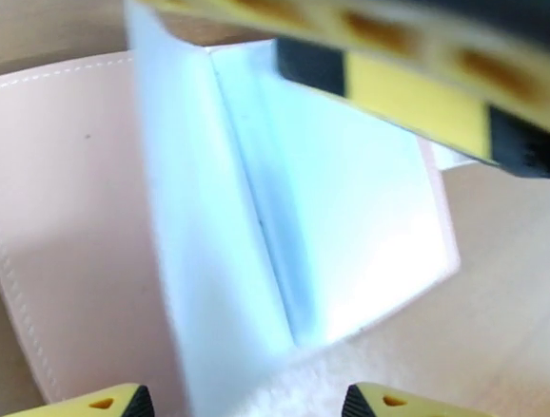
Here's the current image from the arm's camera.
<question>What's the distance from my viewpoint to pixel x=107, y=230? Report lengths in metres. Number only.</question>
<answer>0.105</answer>
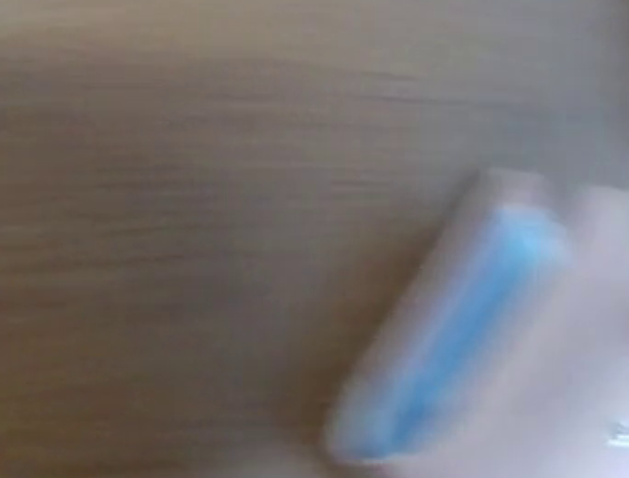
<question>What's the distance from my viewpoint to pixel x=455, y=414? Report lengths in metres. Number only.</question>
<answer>0.142</answer>
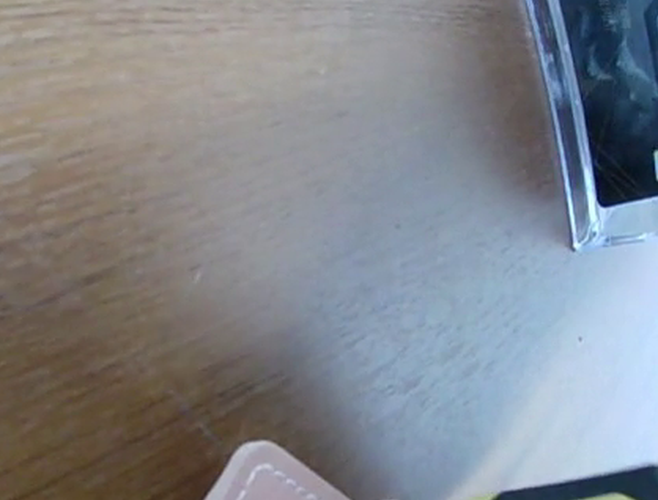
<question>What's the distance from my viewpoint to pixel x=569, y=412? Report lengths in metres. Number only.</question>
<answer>0.221</answer>
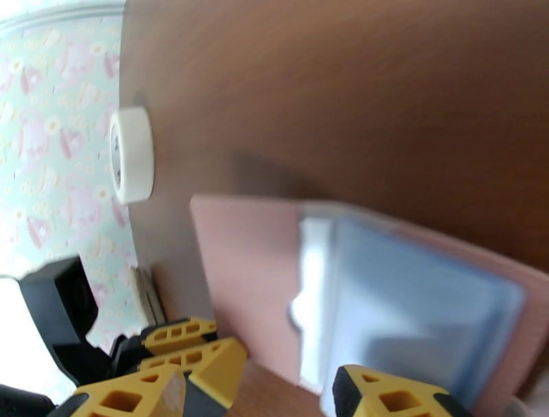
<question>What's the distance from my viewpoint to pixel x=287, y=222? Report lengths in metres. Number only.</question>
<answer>0.112</answer>
